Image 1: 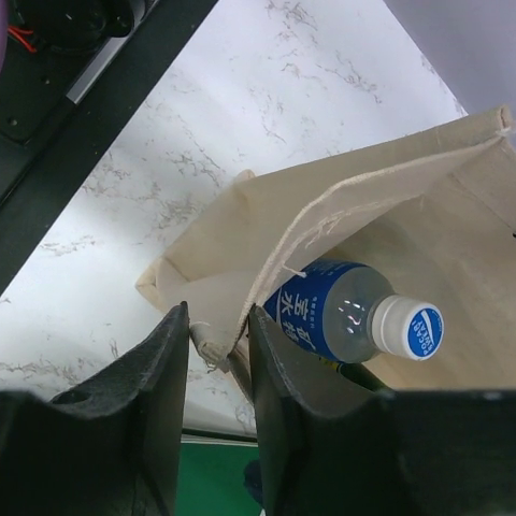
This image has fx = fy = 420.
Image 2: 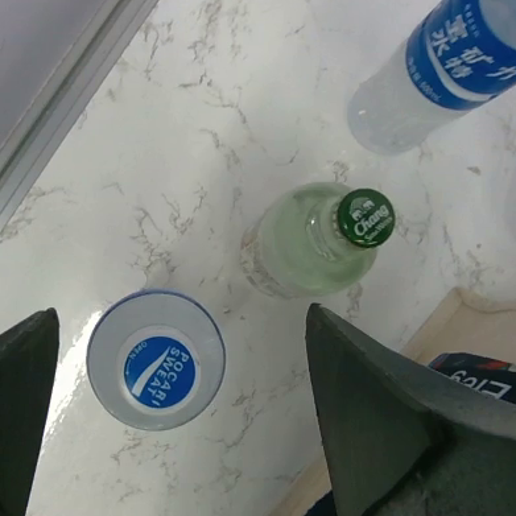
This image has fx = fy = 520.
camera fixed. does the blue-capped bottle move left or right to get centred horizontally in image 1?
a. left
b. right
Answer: a
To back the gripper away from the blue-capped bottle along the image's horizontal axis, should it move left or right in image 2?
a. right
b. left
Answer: b
